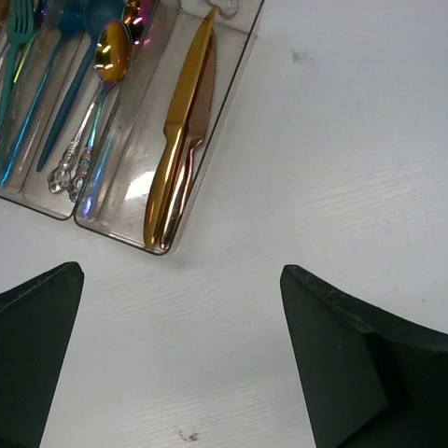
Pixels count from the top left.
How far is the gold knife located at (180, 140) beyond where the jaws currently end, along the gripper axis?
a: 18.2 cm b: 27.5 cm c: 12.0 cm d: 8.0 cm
a: 18.2 cm
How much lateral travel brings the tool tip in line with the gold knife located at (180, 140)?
Left by 0.7 cm
